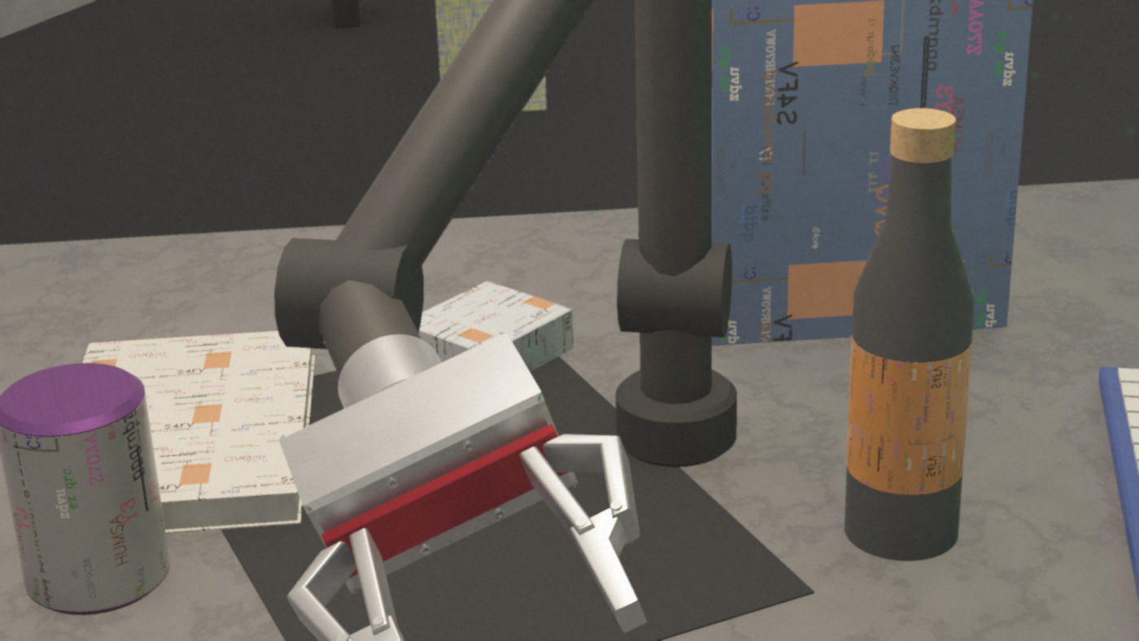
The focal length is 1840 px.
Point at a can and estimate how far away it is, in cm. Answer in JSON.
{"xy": [83, 487], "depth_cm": 89.6}
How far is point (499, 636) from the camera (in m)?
0.900
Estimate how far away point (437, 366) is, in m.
0.777
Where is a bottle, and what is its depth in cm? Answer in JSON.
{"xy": [910, 358], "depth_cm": 90.3}
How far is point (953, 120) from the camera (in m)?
0.877
